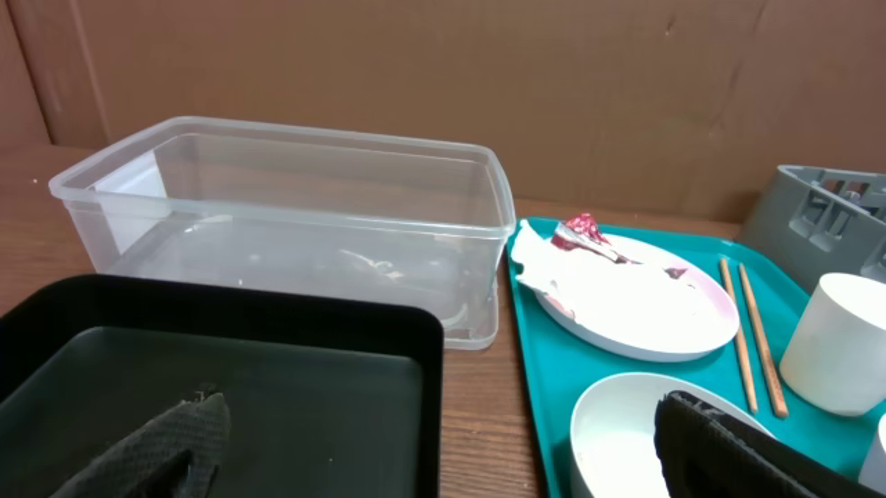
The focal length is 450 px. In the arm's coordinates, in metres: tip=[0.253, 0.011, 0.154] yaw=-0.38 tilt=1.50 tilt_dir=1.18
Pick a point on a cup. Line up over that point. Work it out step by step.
Cup: pixel (835, 354)
Going straight down, the gripper lands: below the image
Offset right in the image ≈ 0.288 m
Offset up in the image ≈ 0.168 m
Image right, in the arm's axes = (cos(yaw), sin(yaw)) = (cos(-0.38), sin(-0.38)) = (0.929, -0.371)
Image up, in the arm's axes = (-sin(yaw), cos(yaw)) = (0.371, 0.929)
Move = offset right × image right + offset up × image up = 0.288 × (0.929, -0.371) + 0.168 × (0.371, 0.929) = (0.330, 0.049) m
New position = tip + move = (0.253, 0.011) + (0.330, 0.049) = (0.583, 0.060) m
Length of the move = √(0.330² + 0.049²) = 0.334 m
Lined up already (within 0.02 m)? 0.334 ≥ 0.02, so no
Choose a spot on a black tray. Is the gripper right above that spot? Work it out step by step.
Black tray: pixel (324, 365)
Going straight down, the gripper lands: below the image
Offset right in the image ≈ -0.064 m
Offset up in the image ≈ 0.168 m
Image right, in the arm's axes = (cos(yaw), sin(yaw)) = (cos(-0.38), sin(-0.38)) = (0.929, -0.371)
Image up, in the arm's axes = (-sin(yaw), cos(yaw)) = (0.371, 0.929)
Move = offset right × image right + offset up × image up = -0.064 × (0.929, -0.371) + 0.168 × (0.371, 0.929) = (0.003, 0.180) m
New position = tip + move = (0.253, 0.011) + (0.003, 0.180) = (0.256, 0.191) m
Length of the move = √(0.003² + 0.180²) = 0.180 m
Lined up (within 0.02 m)? 0.180 ≥ 0.02, so no
